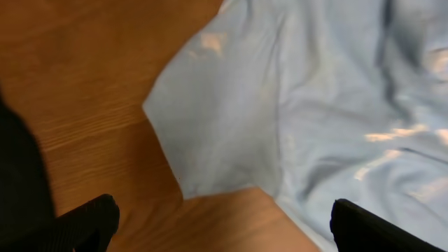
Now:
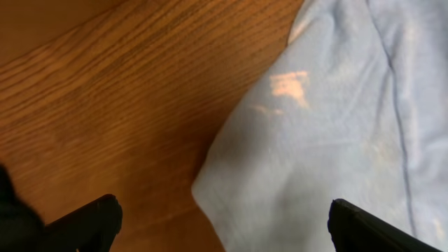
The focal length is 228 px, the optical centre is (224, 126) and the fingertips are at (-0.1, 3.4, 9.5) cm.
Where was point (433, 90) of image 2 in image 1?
[298, 57]
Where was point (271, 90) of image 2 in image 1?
[201, 42]
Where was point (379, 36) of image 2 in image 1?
[272, 19]
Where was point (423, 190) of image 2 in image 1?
[285, 116]
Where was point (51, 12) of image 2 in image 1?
out of view
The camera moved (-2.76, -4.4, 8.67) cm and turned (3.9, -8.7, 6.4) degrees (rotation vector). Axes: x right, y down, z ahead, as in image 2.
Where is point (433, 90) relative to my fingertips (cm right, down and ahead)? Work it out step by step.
Match in image 1: (298, 57)
Lens distortion: small
Without the rotation = (298, 57) rotated by (-3.9, 8.7, -6.4) degrees = (329, 60)
Disparity in x = 329 - 433 = -104 px
Pixels from centre = 329 - 224 = 105 px
Depth = (focal length * move right - pixels from centre * move ahead) / disparity = (228 * (-2.76) - 105 * 8.67) / (-104) = (-629.28 - 910.35) / (-104) = -1539.63 / (-104) = 14.8 cm
Right of the camera = (x - centre x) * depth / focal length = (433 - 224) * 14.8 / 228 = 13.6 cm
Down from the camera = (y - centre y) * depth / focal length = (90 - 126) * 14.8 / 228 = -2.3 cm
Offset = (right, down, depth) - fingertips = (13.6, -2.3, 14.8) - (-0.1, 3.4, 9.5) = (13.7, -5.7, 5.3) cm
If I closed now, would that point be between the fingertips? no
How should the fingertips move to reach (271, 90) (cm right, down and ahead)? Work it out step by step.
Match in image 1: (201, 42)
Lens distortion: small
Without the rotation = (201, 42) rotated by (-3.9, 8.7, -6.4) degrees = (228, 61)
Disparity in x = 228 - 271 = -43 px
Pixels from centre = 228 - 224 = 4 px
Depth = (focal length * move right - pixels from centre * move ahead) / disparity = (228 * (-2.76) - 4 * 8.67) / (-43) = (-629.28 - 34.68) / (-43) = -663.96 / (-43) = 15.4 cm
Right of the camera = (x - centre x) * depth / focal length = (271 - 224) * 15.4 / 228 = 3.2 cm
Down from the camera = (y - centre y) * depth / focal length = (90 - 126) * 15.4 / 228 = -2.4 cm
Offset = (right, down, depth) - fingertips = (3.2, -2.4, 15.4) - (-0.1, 3.4, 9.5) = (3.3, -5.8, 5.9) cm
If I closed now, would that point be between the fingertips? no
